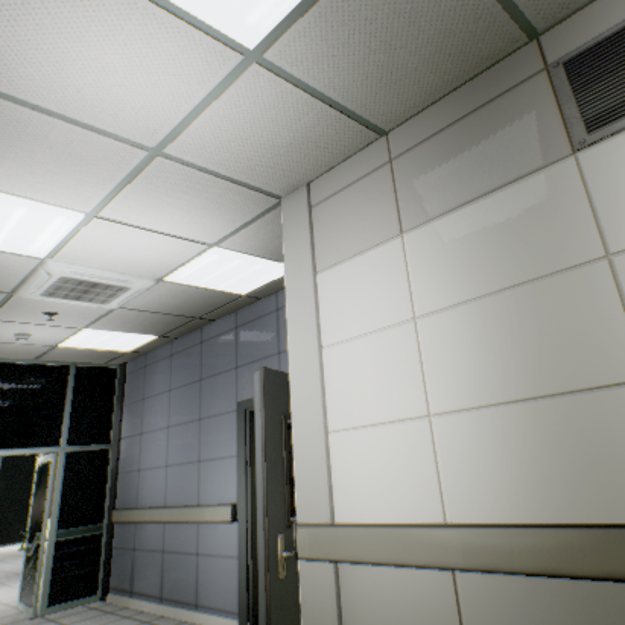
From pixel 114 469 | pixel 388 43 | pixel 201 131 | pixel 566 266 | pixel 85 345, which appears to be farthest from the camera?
pixel 114 469

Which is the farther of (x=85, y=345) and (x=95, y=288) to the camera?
(x=85, y=345)

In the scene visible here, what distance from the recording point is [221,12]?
6.61 feet

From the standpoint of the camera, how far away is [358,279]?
2939mm

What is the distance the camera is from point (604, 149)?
1909 millimetres

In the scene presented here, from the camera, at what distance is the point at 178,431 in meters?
6.85

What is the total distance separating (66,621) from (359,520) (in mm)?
5792

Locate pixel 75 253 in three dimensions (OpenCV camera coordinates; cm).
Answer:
(-198, -53, 430)

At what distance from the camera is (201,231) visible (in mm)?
4048

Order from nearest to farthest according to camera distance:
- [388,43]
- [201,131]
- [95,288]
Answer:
[388,43], [201,131], [95,288]

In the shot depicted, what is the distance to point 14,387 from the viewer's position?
24.9ft

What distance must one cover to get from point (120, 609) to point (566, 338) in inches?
279

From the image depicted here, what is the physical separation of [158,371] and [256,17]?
622 cm

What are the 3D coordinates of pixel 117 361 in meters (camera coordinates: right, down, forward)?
(-3.09, 0.71, 8.37)

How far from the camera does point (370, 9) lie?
79.0 inches

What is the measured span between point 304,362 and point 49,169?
6.50 ft

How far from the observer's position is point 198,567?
19.8 ft

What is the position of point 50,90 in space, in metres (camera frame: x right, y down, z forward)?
(-1.29, -1.12, 2.44)

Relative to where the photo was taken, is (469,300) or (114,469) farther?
(114,469)

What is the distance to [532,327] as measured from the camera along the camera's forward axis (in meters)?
2.08

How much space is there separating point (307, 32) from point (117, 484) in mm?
7509

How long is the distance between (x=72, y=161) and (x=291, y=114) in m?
1.39

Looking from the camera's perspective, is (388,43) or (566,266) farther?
(388,43)
